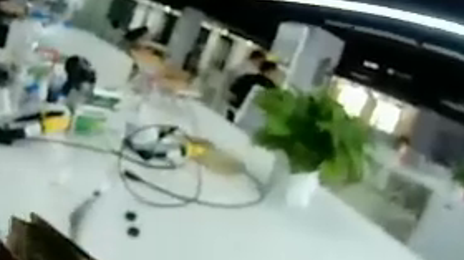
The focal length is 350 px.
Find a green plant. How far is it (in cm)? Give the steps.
Location: (322, 139)
Opposite edges: (308, 171), (314, 93)
Apparent size = √((314 − 308)² + (171 − 93)²) = 78 px
Actual size ≈ 20.2 cm
Depth = focal length × actual size ÷ apparent size = 350 × 20.2 ÷ 78 = 90.6 cm
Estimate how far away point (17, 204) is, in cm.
47.8
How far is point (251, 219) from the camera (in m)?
0.76
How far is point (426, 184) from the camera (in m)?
3.08
